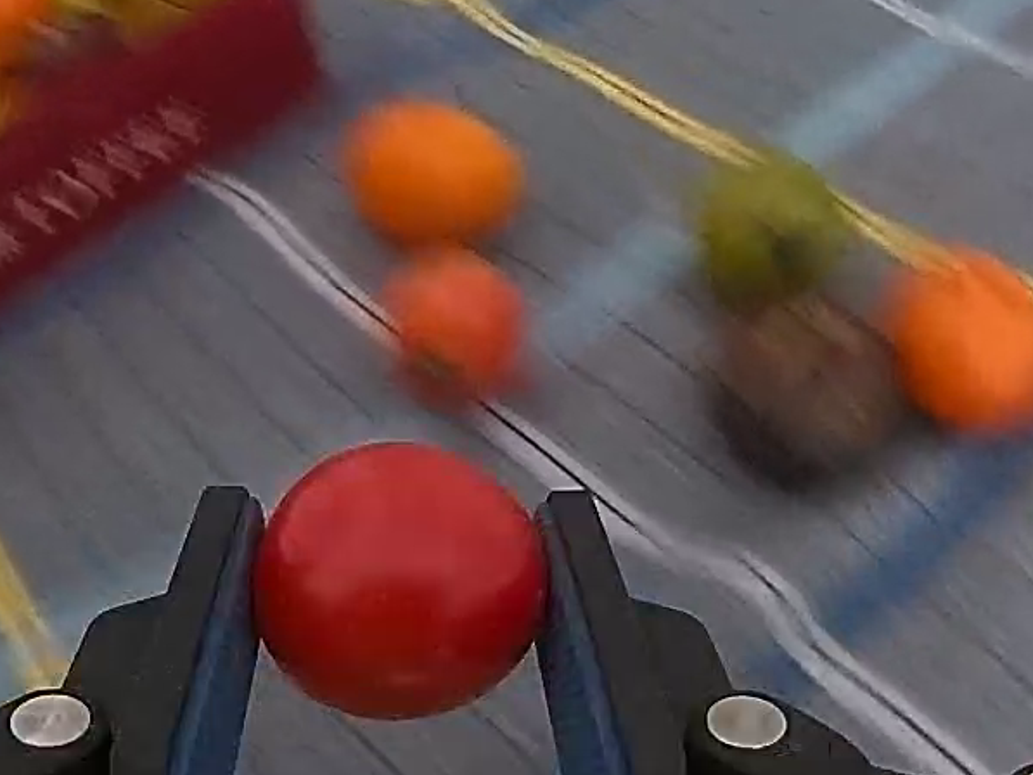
### Would moving the red tomato at (400, 578) leftward in the camera view bring it horizontally closer to the green fruit at (776, 234)? Return JSON.
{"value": "no"}

### The green fruit at (776, 234) sits toward which compass direction, west or east, if this photo was taken with the camera level and looking north? Return JSON.
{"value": "east"}

### Picture a shutter sliding down over the image from the top. Which gets covered first: the green fruit at (776, 234) or the red tomato at (400, 578)? Return JSON.
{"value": "the green fruit"}

### First claim: the red tomato at (400, 578) is not nearer the camera than the green fruit at (776, 234). Second claim: the green fruit at (776, 234) is not nearer the camera than the red tomato at (400, 578). Which is mistaken, the second claim or the first claim? Return JSON.
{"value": "the first claim"}

